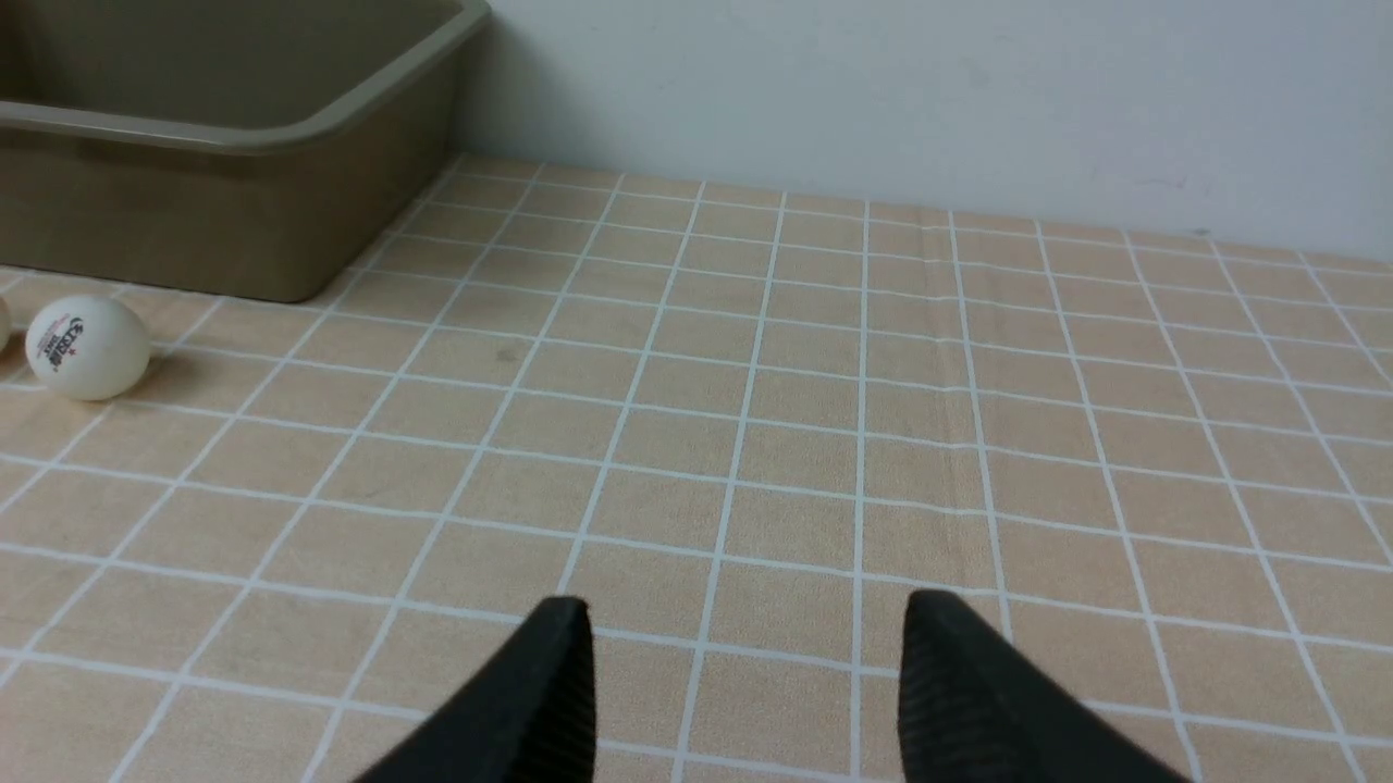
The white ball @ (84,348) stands 1.5 inches high.
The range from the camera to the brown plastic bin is 14.6 inches.
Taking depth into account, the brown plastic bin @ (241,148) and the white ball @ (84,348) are 3.7 inches apart.
